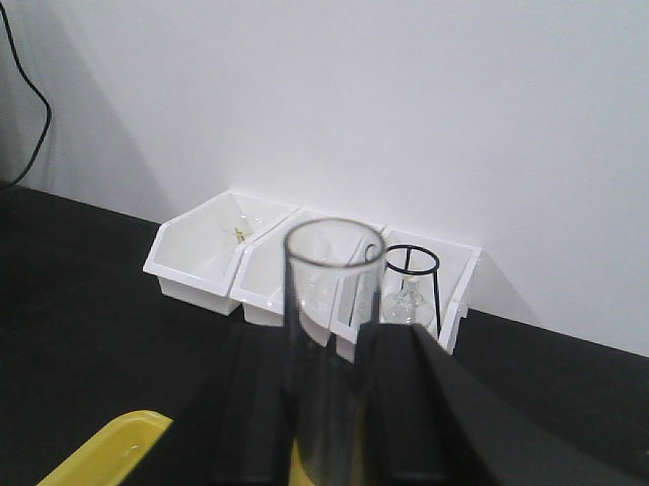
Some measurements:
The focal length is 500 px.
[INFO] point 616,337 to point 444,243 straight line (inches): 11.2
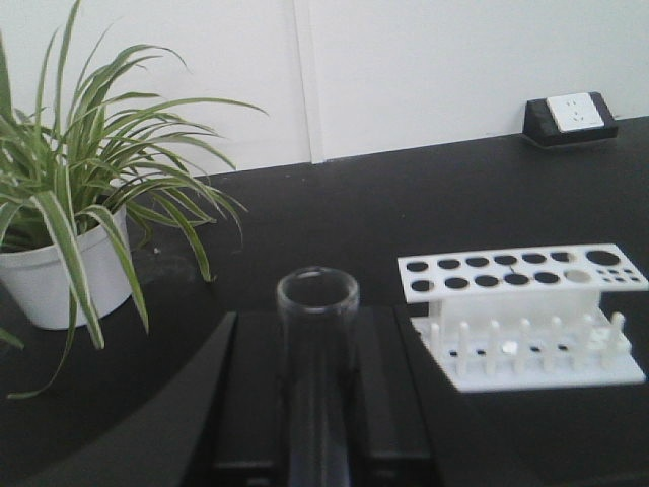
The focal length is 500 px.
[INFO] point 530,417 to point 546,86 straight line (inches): 29.9
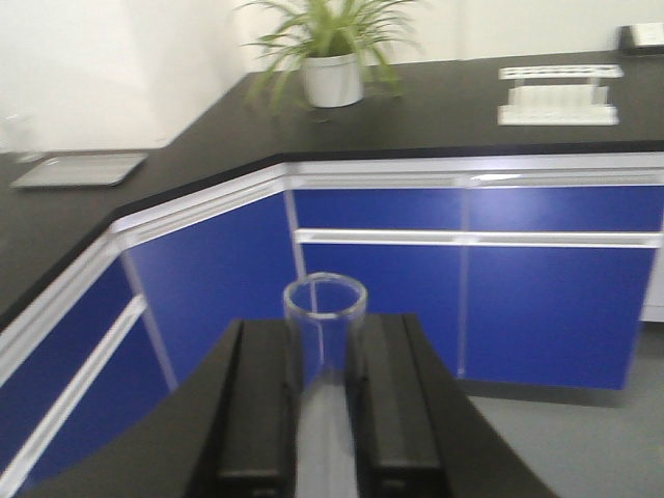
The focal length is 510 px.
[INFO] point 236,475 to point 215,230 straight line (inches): 41.1
